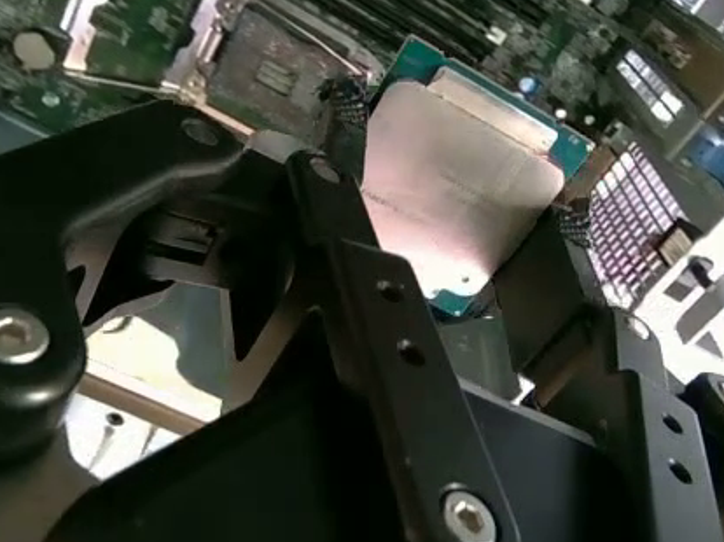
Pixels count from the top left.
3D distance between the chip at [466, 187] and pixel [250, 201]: 53 mm
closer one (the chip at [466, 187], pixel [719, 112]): the chip at [466, 187]
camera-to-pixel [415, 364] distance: 80 mm
